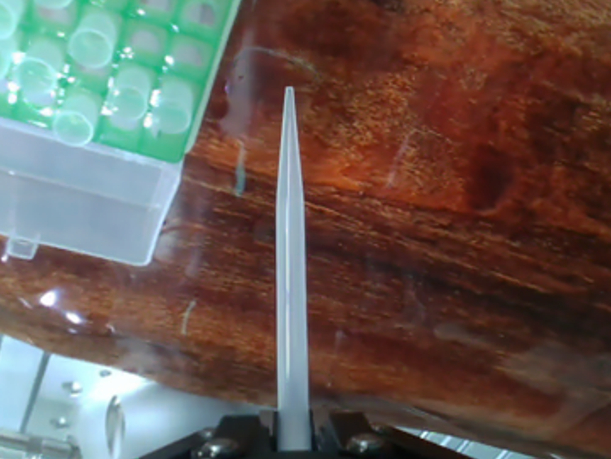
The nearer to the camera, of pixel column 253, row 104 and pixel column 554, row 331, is pixel column 253, row 104.
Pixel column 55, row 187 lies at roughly 42.2 centimetres from the camera.
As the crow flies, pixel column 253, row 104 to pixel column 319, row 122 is 4.2 centimetres.
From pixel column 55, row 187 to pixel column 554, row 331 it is 38.9 centimetres.
